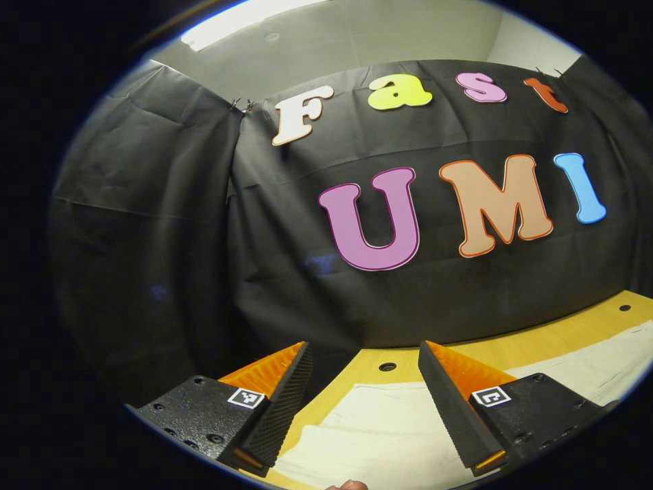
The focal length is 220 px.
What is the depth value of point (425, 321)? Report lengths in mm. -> 584 mm.
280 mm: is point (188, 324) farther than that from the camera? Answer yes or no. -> Yes.
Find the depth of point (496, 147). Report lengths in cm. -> 43.5 cm.
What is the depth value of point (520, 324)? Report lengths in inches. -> 17.5 in.
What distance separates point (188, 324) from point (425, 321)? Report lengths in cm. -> 78.8 cm.
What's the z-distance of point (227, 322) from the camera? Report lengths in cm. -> 74.5 cm.
